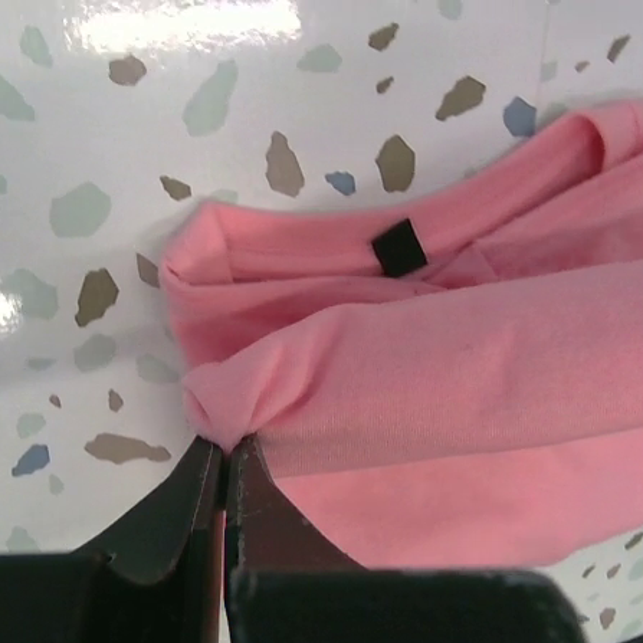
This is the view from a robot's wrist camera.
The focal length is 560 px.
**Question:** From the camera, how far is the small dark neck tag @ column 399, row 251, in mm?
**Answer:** Approximately 198 millimeters.

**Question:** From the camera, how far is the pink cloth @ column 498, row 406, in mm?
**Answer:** Approximately 140 millimeters.

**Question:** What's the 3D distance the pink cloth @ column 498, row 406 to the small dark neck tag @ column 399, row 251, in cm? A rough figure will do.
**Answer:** I'd say 8 centimeters.

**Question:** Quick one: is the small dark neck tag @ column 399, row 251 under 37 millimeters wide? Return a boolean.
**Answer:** true

